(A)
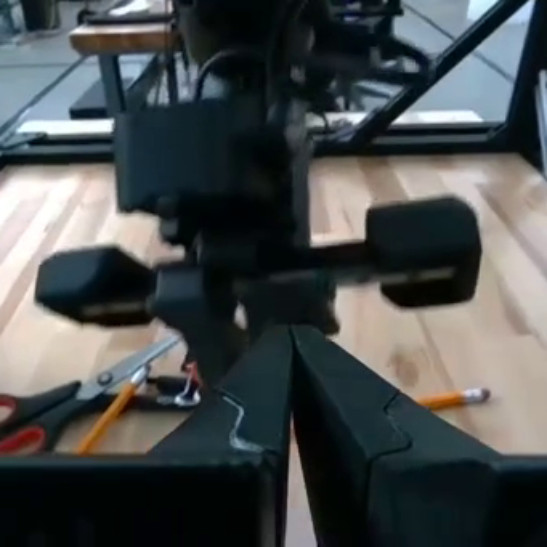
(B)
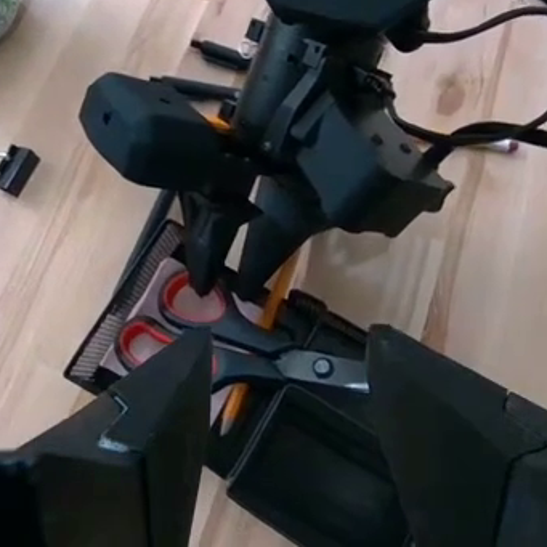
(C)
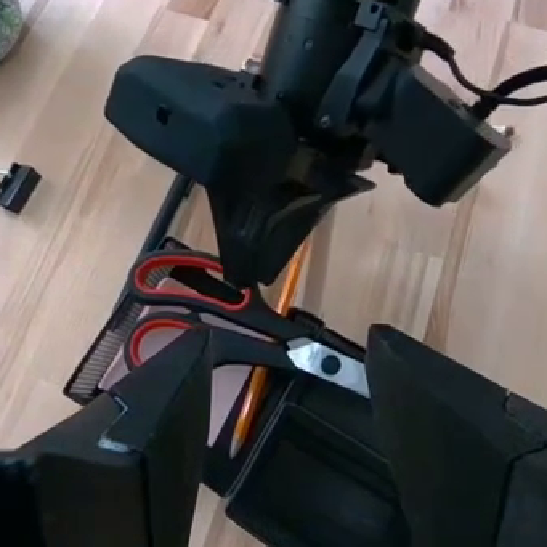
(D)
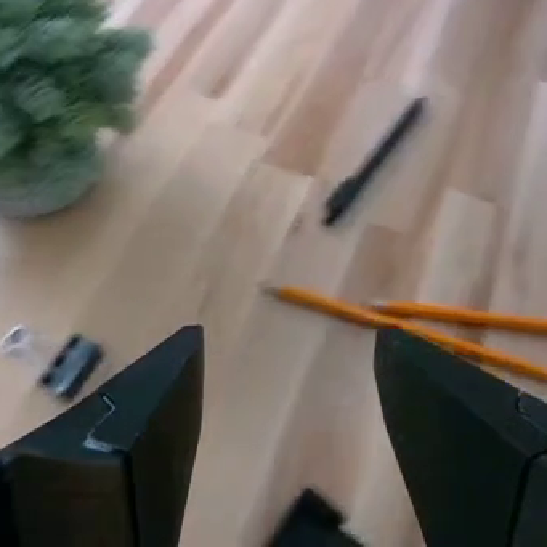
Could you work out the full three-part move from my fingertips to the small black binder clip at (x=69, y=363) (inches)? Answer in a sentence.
Travel 4.3 in to the left, 3.6 in down and 5.9 in forward.
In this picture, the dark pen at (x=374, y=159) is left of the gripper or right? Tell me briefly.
Hmm, right.
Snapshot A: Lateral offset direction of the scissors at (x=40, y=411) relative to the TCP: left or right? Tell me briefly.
My answer: left.
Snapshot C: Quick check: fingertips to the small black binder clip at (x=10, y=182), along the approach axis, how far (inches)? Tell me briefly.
10.2 in in the pointing direction.
